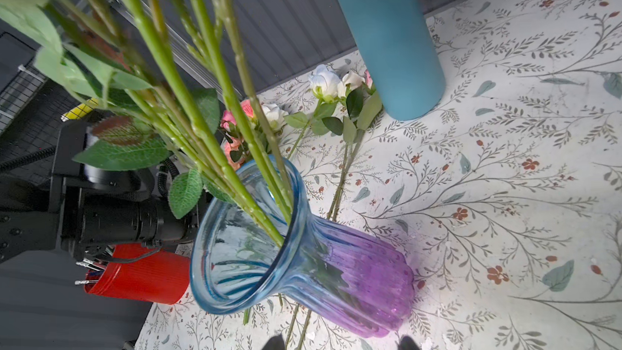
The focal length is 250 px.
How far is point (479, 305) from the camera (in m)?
0.260
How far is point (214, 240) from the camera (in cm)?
18.5
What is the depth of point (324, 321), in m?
0.349
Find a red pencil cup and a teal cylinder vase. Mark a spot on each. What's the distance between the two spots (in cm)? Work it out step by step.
Red pencil cup: pixel (154, 279), depth ≈ 51.9 cm
Teal cylinder vase: pixel (384, 14), depth ≈ 28.2 cm
Difference in the image plane ≈ 55.5 cm
Depth difference = 51.9 − 28.2 = 23.7 cm
Total distance = √(difference in the image plane² + depth difference²) = √(55.5² + 23.7²) = 60.3 cm
